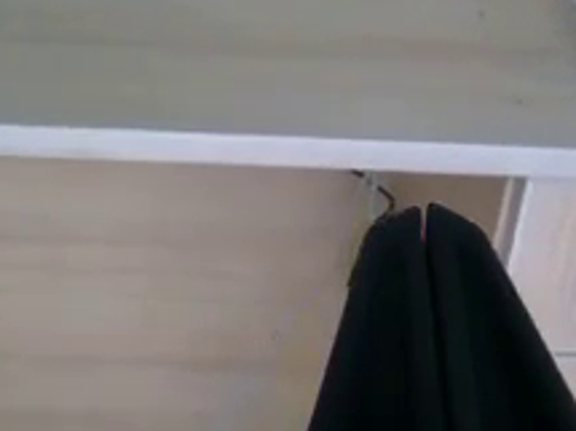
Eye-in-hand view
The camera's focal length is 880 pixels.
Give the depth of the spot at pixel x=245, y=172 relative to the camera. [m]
1.03 meters.

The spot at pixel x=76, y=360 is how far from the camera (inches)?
47 inches.

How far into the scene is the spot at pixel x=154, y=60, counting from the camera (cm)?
53 centimeters.

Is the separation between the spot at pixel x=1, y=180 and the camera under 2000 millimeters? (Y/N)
Y.

